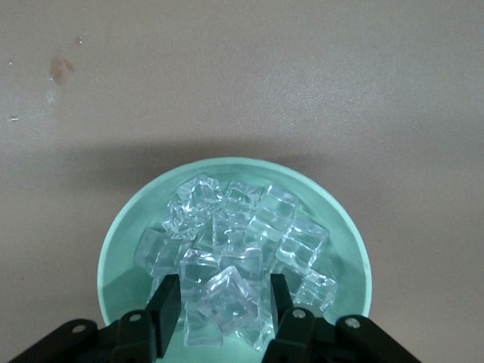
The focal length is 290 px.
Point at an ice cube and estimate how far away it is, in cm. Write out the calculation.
Location: (199, 265)
Edges: (200, 250), (200, 298)
Span in pixels = 298 - 250 = 48 px
Real span ~ 2.8 cm
Distance = focal length * real span / span in pixels = 290 * 2.8 / 48 = 16.9 cm
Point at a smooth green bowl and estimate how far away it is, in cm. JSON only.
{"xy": [123, 283], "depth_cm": 15.9}
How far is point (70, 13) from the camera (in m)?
0.173
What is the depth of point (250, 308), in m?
0.171
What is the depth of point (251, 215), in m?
0.168
